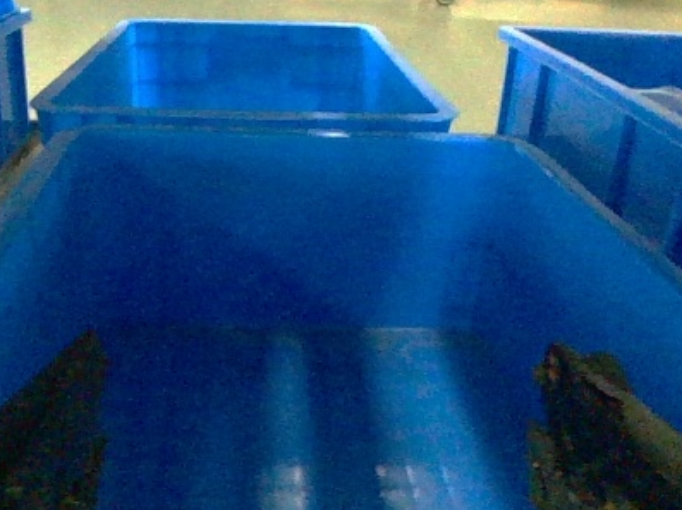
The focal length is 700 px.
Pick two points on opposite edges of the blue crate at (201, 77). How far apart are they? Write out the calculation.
Actual size: about 32.1 cm
Edge pixels: (55, 81), (416, 73)
Apparent size = sqrt((416 - 55)^2 + (81 - 73)^2) = 361 px
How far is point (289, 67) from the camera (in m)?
0.90
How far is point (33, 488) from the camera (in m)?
0.07
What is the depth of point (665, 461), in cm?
7.3
